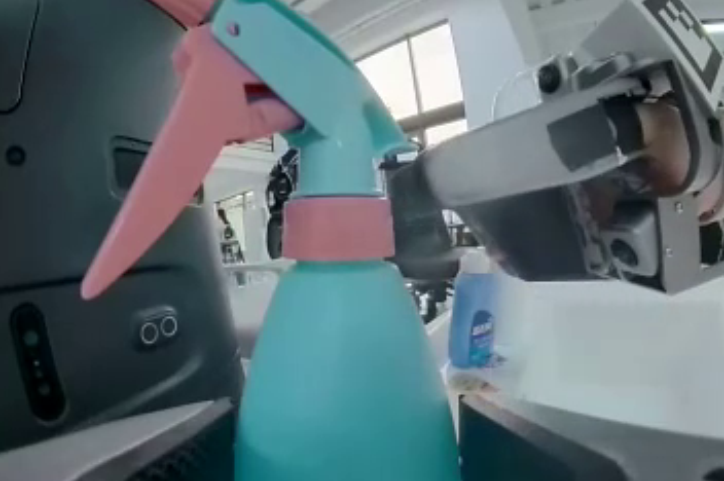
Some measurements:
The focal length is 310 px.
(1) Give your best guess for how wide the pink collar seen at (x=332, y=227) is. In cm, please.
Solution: 1.7 cm
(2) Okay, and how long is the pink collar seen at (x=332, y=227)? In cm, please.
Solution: 3.0 cm
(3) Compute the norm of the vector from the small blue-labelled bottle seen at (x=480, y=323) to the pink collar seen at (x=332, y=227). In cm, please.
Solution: 24.6 cm
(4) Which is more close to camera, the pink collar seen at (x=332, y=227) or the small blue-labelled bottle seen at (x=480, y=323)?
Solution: the pink collar
